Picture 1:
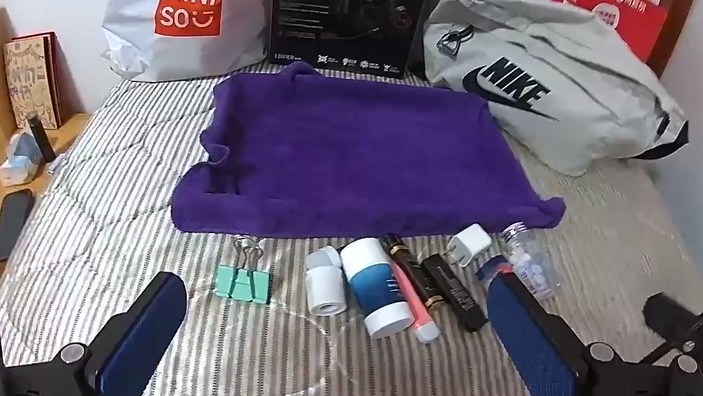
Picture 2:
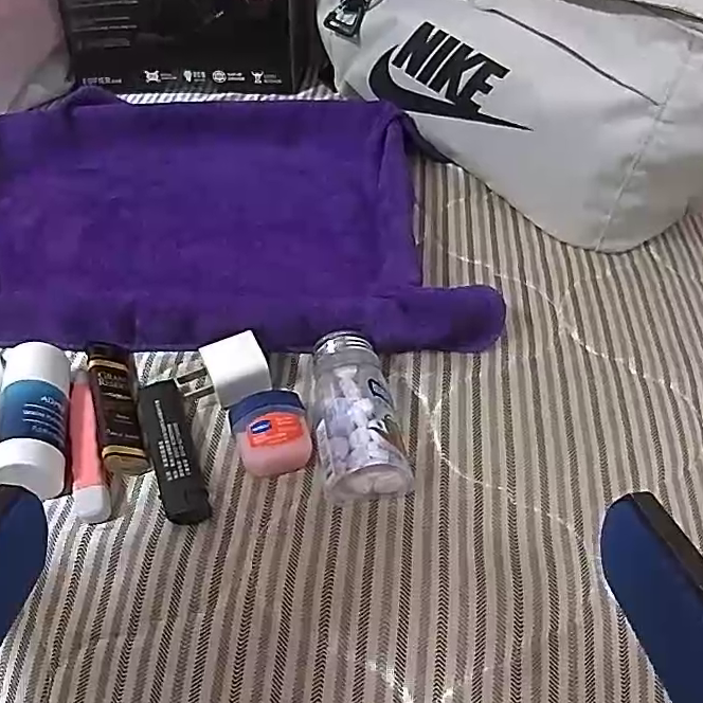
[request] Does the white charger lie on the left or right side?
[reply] left
